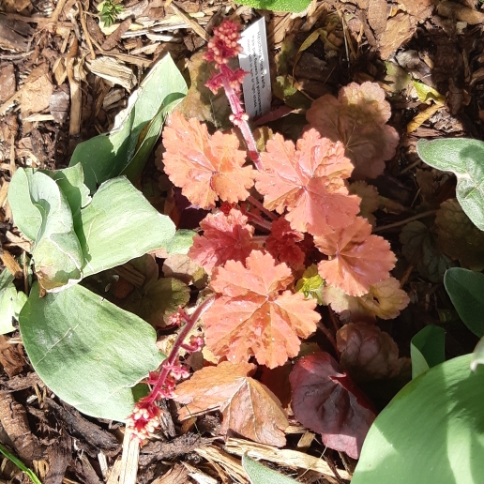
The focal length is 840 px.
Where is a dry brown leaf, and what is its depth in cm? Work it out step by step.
Location: (234, 402)
Edges: (188, 380), (285, 427)
Size in the image = √((285 - 188)² + (427 - 380)²) = 108 px
True size ≈ 6.5 cm
Depth = focal length · true size / size in the image = 840 · 6.5 / 108 = 50.6 cm
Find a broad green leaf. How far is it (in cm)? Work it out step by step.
Location: (87, 350)
Edges: (27, 301), (134, 399)
Size in the image = √((134 - 27)² + (399 - 301)²) = 145 px
True size ≈ 8.5 cm
Depth = focal length · true size / size in the image = 840 · 8.5 / 145 = 49.2 cm
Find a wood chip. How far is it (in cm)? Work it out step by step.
Location: (281, 457)
Edges: (225, 443), (349, 475)
Size in the image = √((349 - 225)² + (475 - 443)²) = 128 px
True size ≈ 7.8 cm
Depth = focal length · true size / size in the image = 840 · 7.8 / 128 = 51.2 cm
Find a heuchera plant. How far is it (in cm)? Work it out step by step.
Location: (279, 253)
Edges: (238, 28), (272, 441)
Size in the image = √((272 - 238)² + (441 - 28)²) = 414 px
True size ≈ 23.1 cm
Depth = focal length · true size / size in the image = 840 · 23.1 / 414 = 46.9 cm
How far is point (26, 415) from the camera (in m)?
0.56
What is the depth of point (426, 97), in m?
0.56
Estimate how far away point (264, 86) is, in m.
0.55
